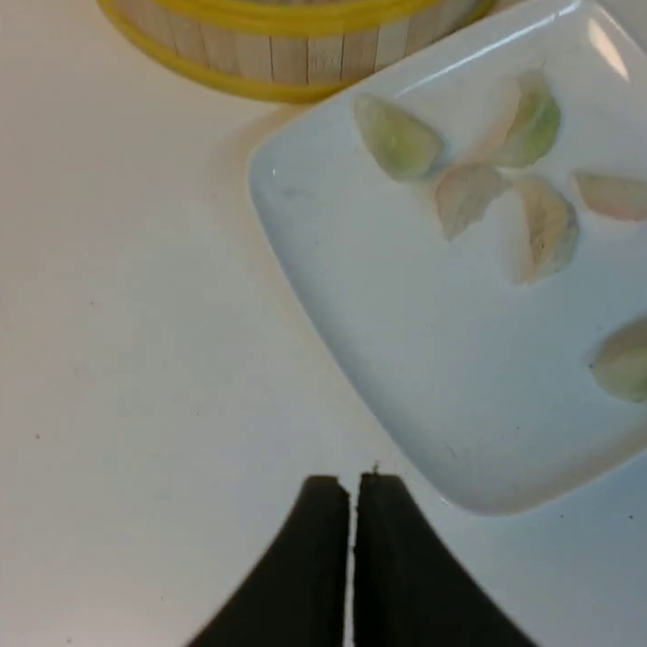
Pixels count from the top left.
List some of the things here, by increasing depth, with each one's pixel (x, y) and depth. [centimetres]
1. yellow wooden basket: [287, 50], 40.8 cm
2. green fruit wedge: [403, 146], 42.3 cm
3. green fruit wedge: [533, 132], 42.9 cm

